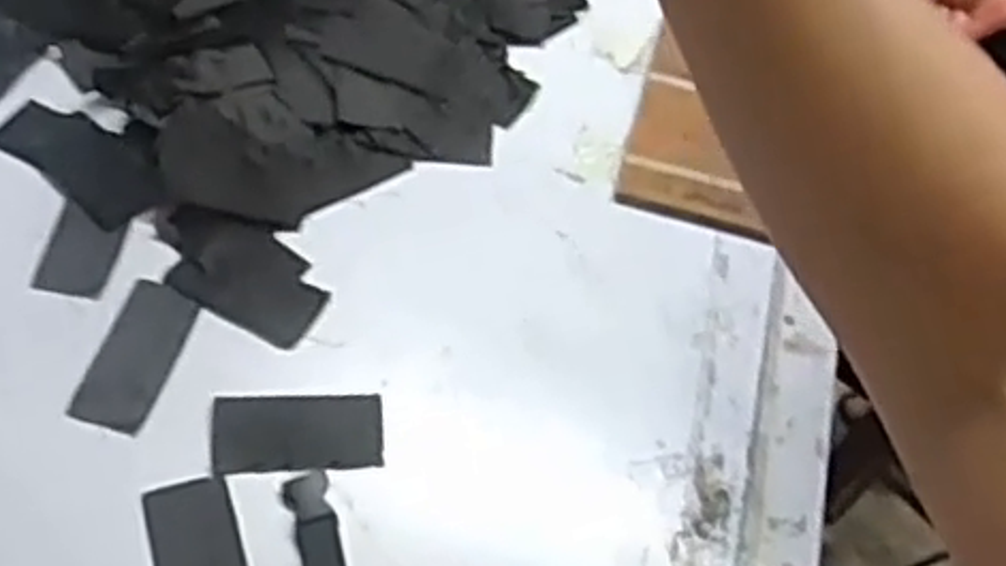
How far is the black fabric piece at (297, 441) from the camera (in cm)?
84.7
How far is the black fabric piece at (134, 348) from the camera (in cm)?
87.5
